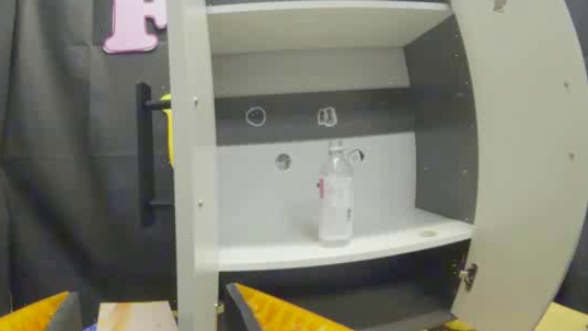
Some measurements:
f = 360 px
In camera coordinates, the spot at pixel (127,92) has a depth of 0.93 metres.
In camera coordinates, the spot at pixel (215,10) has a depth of 0.54 metres.
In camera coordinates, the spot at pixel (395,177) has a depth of 0.89 metres.
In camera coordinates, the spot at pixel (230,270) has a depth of 0.54 metres.
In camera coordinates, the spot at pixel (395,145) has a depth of 0.89 metres.
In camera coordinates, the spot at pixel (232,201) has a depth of 0.83 metres.
